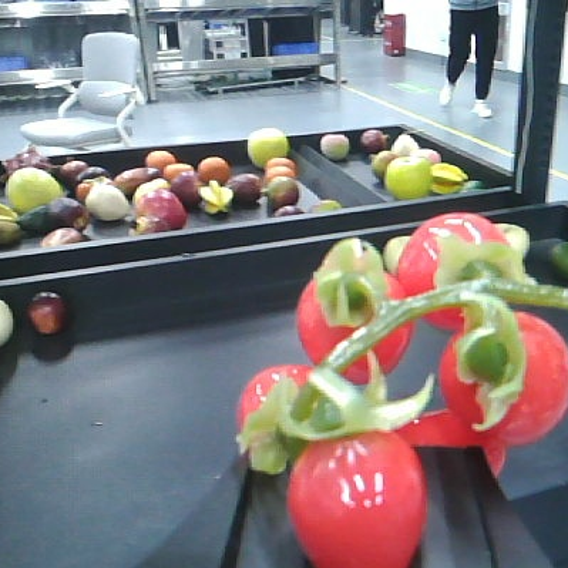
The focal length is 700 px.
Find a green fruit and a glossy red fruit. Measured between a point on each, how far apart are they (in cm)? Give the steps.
Green fruit: pixel (32, 188), depth ≈ 149.3 cm
Glossy red fruit: pixel (358, 487), depth ≈ 8.8 cm
Gap in the image plane ≈ 74.5 cm
Depth gap = 149.3 - 8.8 = 140.5 cm
Distance = √(gap in the image plane² + depth gap²) = √(74.5² + 140.5²) = 159.0 cm
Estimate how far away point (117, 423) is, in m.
0.870
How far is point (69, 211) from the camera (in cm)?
142.5
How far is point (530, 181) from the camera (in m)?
1.418
